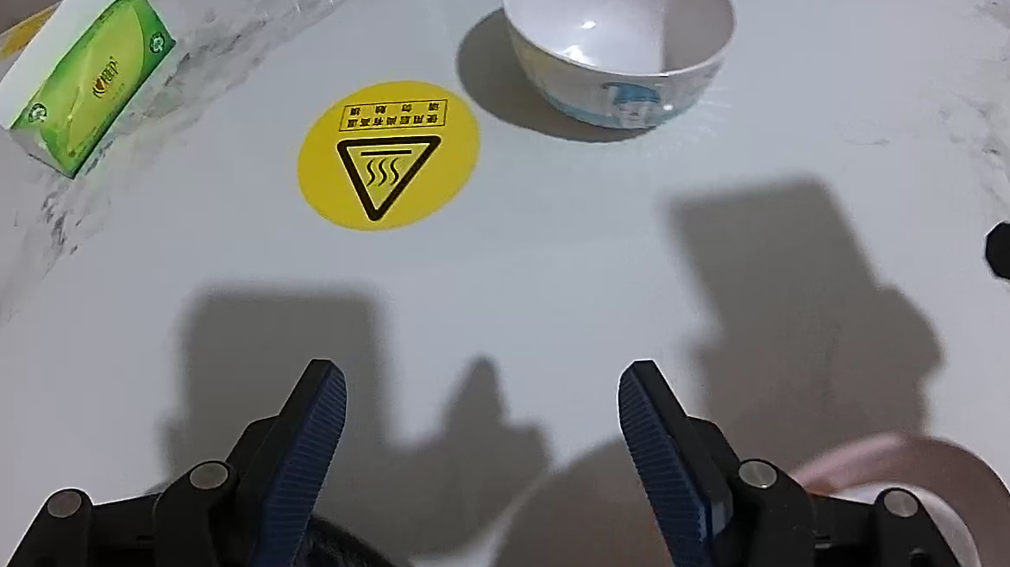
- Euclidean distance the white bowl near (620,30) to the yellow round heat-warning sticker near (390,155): 6.0 inches.
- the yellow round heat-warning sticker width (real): 3.8 inches.
